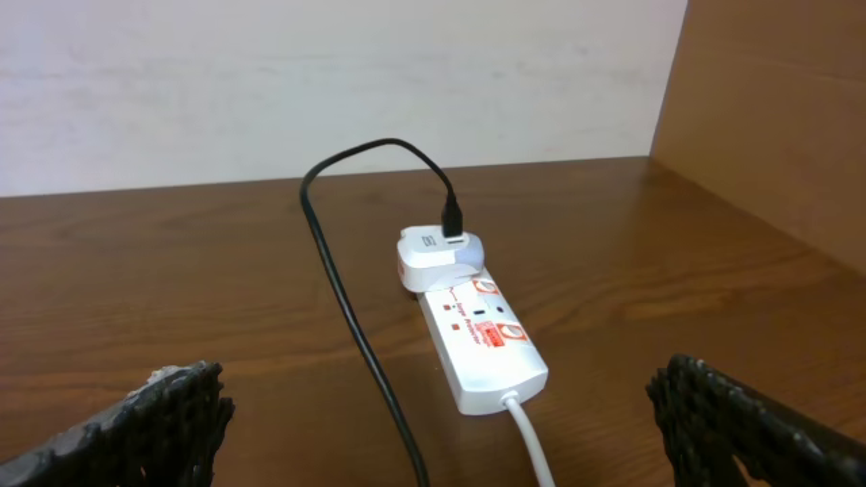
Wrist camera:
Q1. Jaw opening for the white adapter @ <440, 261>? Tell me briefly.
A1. That'd be about 6.9 cm.

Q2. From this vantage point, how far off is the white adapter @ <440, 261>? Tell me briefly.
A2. Close to 34.9 cm.

